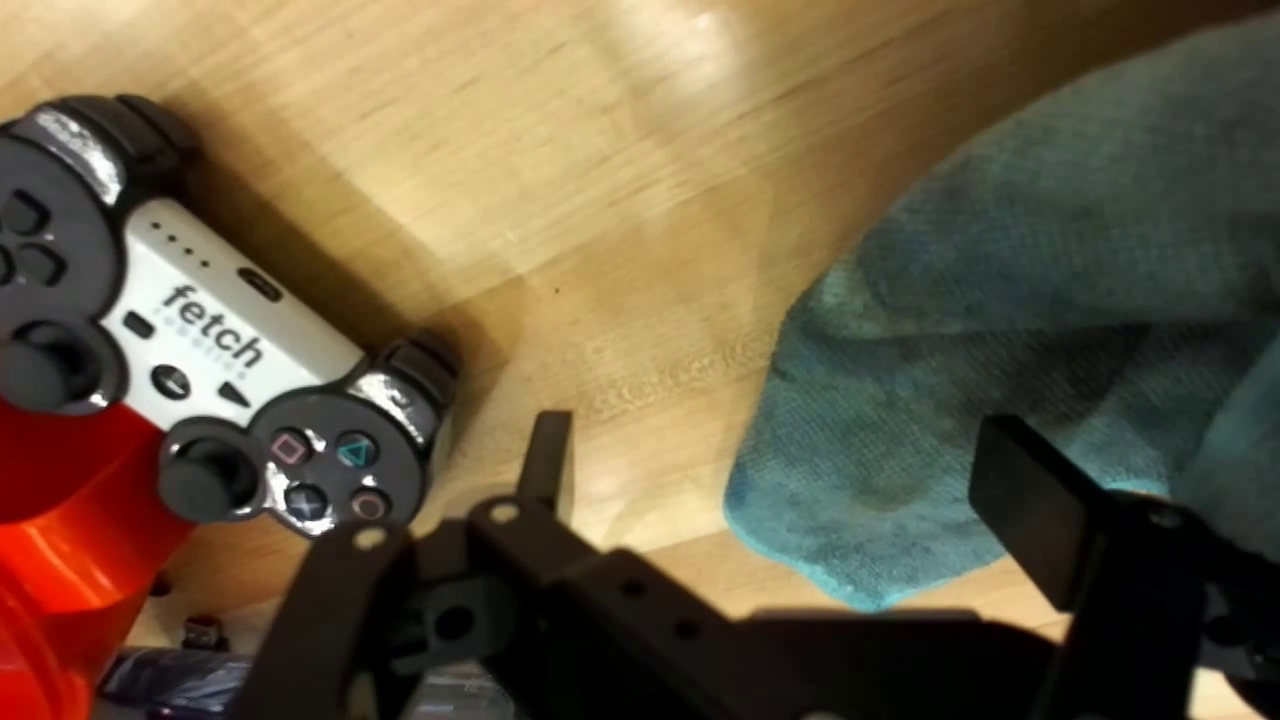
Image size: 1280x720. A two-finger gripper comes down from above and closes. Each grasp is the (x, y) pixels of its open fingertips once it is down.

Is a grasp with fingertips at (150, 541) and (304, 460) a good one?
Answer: No

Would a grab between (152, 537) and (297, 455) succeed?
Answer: No

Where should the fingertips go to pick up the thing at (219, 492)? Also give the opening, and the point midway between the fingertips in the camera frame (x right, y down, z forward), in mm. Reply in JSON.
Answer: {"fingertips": [[142, 425], [271, 534]], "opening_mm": 41, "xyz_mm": [-110, 31, 187]}

